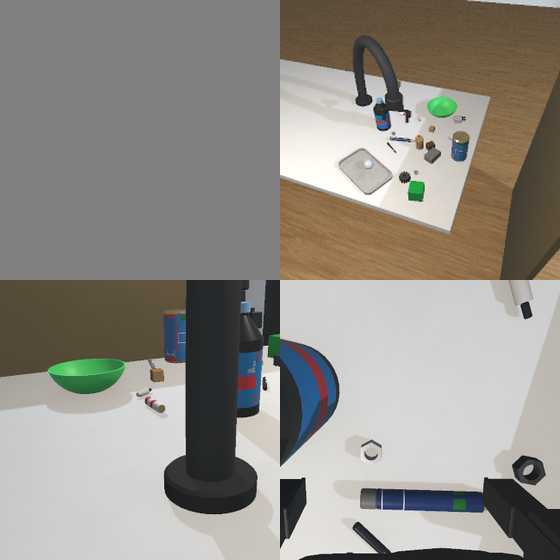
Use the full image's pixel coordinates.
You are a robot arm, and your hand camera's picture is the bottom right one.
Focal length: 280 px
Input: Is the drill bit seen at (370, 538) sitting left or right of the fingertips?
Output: Left
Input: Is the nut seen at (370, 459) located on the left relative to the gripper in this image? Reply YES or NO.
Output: YES
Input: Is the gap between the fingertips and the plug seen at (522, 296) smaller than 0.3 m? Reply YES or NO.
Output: YES
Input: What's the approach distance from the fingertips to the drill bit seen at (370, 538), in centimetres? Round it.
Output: 7 cm
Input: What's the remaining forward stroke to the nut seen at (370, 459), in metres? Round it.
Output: 0.08 m
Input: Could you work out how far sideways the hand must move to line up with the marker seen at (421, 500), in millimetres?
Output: Right by 25 mm
